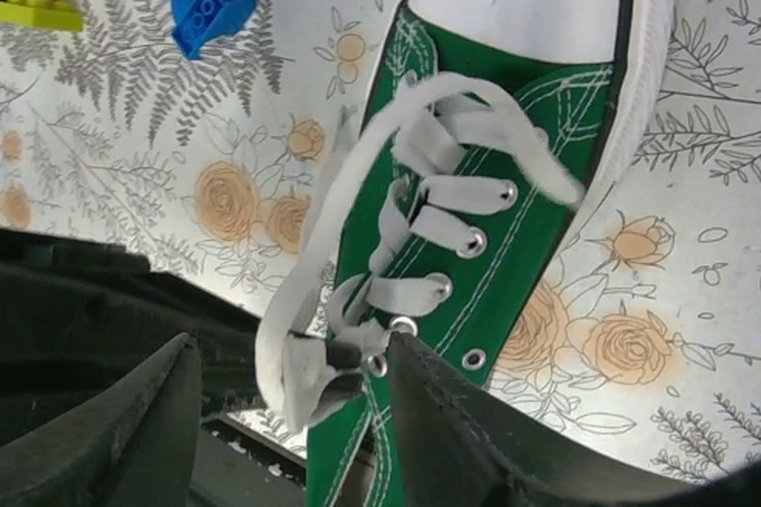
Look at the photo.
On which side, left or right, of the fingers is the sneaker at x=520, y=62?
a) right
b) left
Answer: a
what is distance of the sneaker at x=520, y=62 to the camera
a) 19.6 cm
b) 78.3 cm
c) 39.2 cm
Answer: a
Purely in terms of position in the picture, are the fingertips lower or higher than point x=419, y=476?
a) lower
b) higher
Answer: b
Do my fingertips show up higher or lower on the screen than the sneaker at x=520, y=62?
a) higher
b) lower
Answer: b
